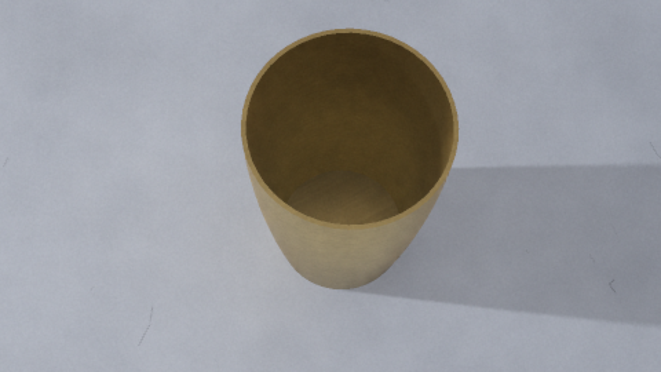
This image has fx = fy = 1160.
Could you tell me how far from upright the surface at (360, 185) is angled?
90°
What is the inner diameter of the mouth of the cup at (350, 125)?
6 centimeters
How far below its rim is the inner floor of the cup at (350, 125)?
9 centimeters
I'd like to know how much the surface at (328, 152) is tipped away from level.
82°
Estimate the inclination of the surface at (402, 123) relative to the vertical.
5°
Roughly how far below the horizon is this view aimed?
70°
